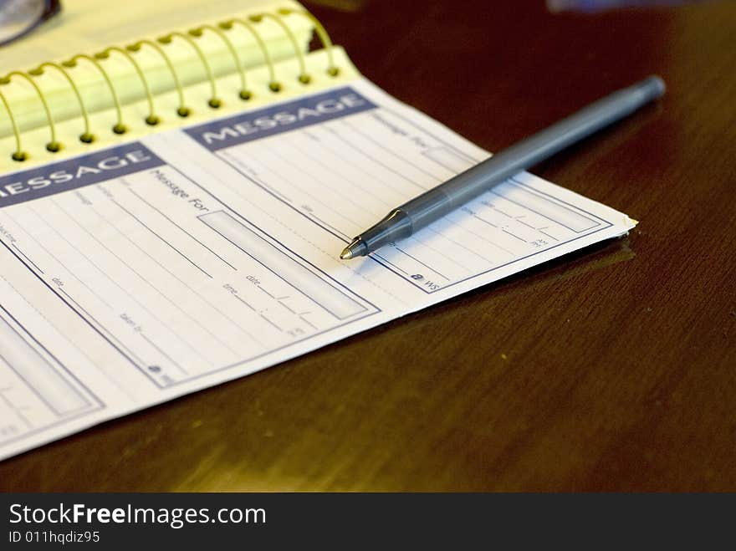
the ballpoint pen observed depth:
475 millimeters
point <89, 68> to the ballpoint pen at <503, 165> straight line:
142 millimeters
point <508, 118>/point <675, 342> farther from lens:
Point <508, 118>
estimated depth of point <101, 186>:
473 millimeters
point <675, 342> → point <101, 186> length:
183 millimeters
